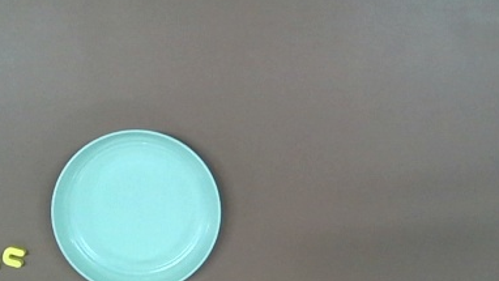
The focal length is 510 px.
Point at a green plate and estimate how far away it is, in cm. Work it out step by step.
Pixel: (136, 213)
Endpoints: (50, 212), (221, 212)
Apparent size = 221 − 50 = 171 px
Real size ≈ 20.1 cm
Distance = focal length × real size ÷ apparent size = 510 × 20.1 ÷ 171 = 59.9 cm
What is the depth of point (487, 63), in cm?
62.1
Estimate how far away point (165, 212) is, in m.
0.619
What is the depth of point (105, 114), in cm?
60.6
